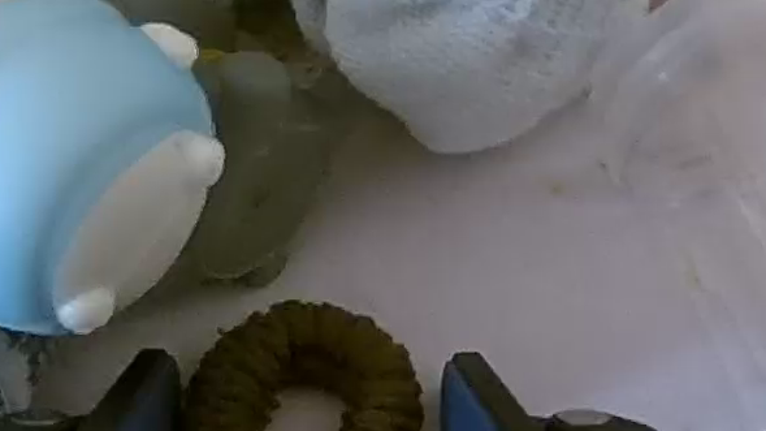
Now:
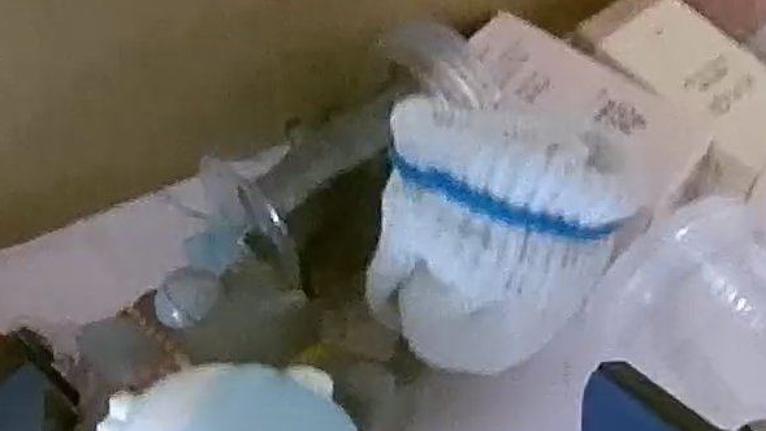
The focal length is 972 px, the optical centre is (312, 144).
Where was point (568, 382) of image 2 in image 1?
[554, 201]
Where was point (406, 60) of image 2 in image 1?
out of view
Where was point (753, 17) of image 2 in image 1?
out of view
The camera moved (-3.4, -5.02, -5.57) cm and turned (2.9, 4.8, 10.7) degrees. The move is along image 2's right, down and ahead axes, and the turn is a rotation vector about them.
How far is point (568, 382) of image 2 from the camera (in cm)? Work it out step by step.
In image 1: (554, 201)
Lens distortion: too large to triangulate
Estimated depth ≈ 24.9 cm
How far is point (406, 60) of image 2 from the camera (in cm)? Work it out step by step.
In image 1: out of view, so can't triangulate
Estimated depth ≈ 26.8 cm
